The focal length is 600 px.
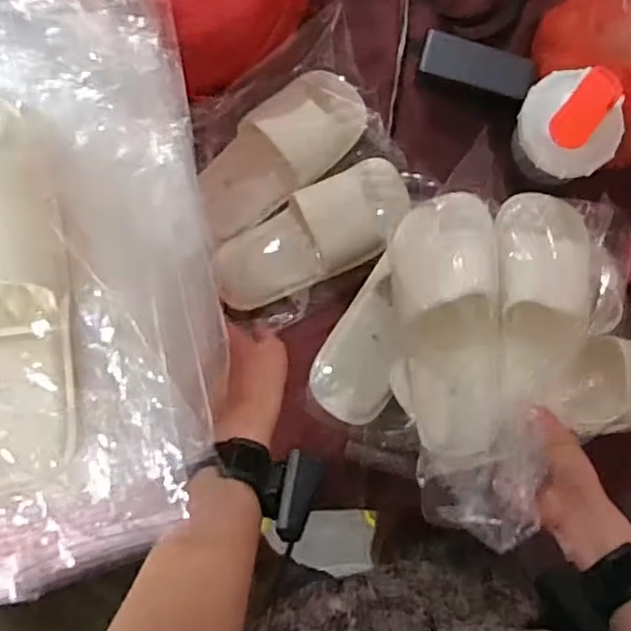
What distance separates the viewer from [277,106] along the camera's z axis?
2.295ft

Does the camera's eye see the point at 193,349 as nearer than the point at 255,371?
Yes

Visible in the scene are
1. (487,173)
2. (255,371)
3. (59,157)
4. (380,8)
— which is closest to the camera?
(59,157)

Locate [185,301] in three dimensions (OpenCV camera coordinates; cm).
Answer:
(-9.0, -1.1, 47.9)

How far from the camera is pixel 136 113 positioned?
1.617 feet

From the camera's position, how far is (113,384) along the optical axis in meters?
0.473

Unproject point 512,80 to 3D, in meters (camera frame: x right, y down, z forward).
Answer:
(0.228, -0.270, 0.658)

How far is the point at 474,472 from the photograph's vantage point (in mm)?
529

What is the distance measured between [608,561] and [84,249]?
482 mm

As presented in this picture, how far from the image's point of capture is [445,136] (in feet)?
2.320

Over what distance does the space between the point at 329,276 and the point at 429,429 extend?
9.53 inches

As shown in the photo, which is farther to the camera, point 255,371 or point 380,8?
point 380,8

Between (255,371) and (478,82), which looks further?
(478,82)

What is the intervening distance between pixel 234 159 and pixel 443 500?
1.452ft

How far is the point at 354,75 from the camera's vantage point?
2.271ft

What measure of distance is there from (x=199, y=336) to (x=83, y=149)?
0.154 meters

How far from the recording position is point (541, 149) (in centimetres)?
55.6

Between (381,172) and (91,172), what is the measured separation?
0.333m

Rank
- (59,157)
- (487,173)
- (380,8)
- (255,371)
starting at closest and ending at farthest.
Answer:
1. (59,157)
2. (255,371)
3. (487,173)
4. (380,8)

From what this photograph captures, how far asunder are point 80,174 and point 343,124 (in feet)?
1.090

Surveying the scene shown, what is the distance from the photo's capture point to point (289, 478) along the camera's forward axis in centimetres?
52.3

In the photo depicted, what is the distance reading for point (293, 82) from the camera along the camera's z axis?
0.708m

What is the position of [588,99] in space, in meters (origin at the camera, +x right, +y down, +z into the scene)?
(0.246, -0.196, 0.505)
